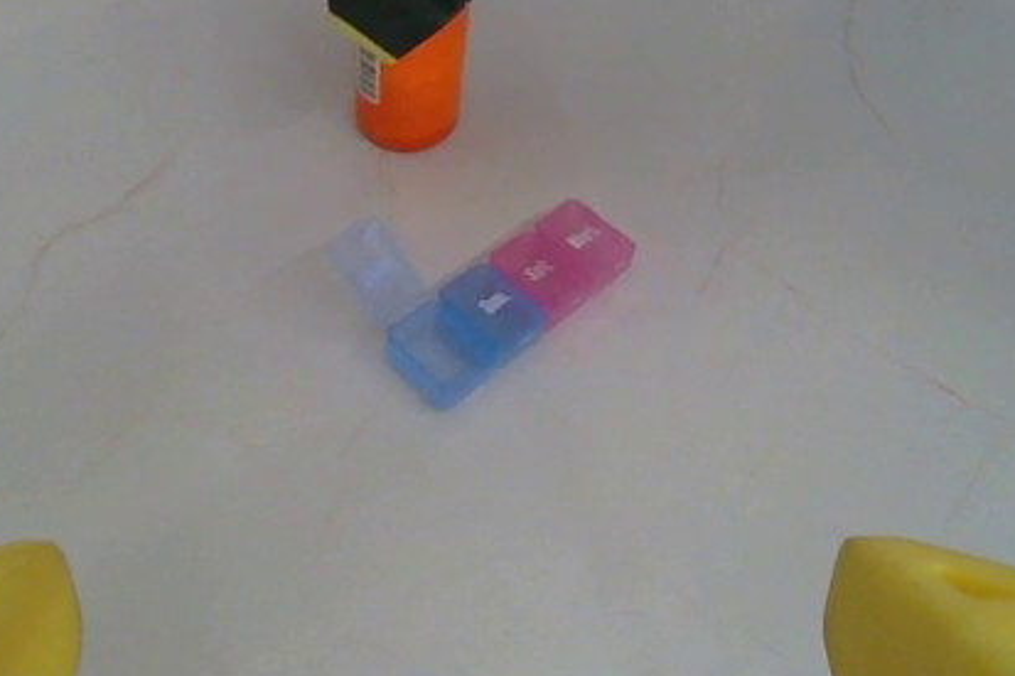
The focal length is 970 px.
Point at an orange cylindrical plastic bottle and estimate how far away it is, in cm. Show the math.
Position in the image: (411, 97)
Opposite edges: (360, 75), (463, 83)
Span in pixels = √((463 − 360)² + (83 − 75)²) = 103 px
Actual span ≈ 5.1 cm
Distance = focal length × actual span ÷ span in pixels = 970 × 5.1 ÷ 103 = 48.0 cm
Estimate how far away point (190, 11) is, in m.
0.540
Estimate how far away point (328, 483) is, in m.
0.361
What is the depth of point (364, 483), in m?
0.362
